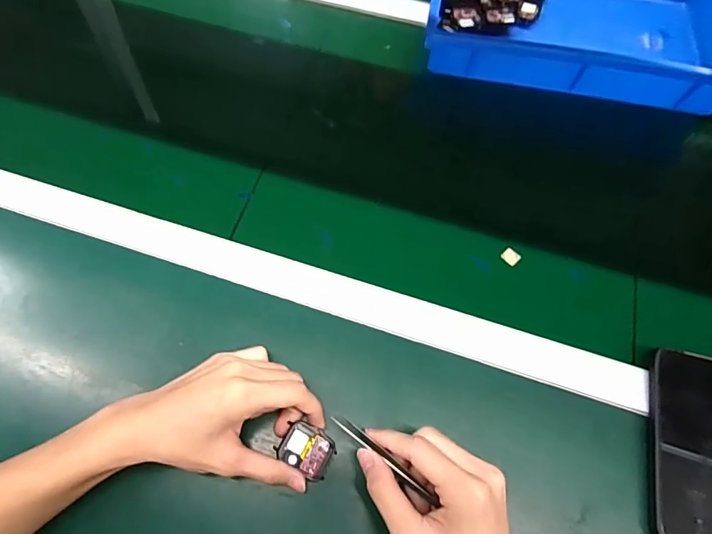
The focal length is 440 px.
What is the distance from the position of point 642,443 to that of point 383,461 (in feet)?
0.746

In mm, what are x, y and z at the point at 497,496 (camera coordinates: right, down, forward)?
(94, 156, 307)

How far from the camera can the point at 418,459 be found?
0.319 meters

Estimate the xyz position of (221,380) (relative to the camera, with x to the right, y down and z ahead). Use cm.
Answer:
(-10.5, 8.8, 32.8)

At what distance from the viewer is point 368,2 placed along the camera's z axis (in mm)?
645

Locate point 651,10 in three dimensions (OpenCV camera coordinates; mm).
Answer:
(408, -359, 671)

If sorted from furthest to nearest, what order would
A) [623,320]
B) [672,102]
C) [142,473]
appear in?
1. [672,102]
2. [623,320]
3. [142,473]

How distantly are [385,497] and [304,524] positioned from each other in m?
0.083

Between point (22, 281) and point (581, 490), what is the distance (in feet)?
1.820

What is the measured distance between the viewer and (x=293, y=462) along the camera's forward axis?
14.01 inches

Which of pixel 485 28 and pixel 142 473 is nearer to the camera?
pixel 142 473

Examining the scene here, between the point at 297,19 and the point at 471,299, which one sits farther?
the point at 297,19

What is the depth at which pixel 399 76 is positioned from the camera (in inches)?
23.33

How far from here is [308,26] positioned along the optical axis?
0.609 m

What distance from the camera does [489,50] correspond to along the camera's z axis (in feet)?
1.813

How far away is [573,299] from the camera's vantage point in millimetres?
463

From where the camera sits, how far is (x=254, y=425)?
0.369 meters

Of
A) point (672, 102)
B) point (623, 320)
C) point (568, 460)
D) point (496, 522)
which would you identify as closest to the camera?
point (496, 522)

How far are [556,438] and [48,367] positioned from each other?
45.7cm

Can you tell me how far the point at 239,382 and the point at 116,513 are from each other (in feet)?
0.475

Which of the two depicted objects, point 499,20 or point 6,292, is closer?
point 6,292

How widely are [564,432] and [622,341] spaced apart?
0.380 ft

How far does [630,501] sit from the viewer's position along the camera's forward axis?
1.238ft
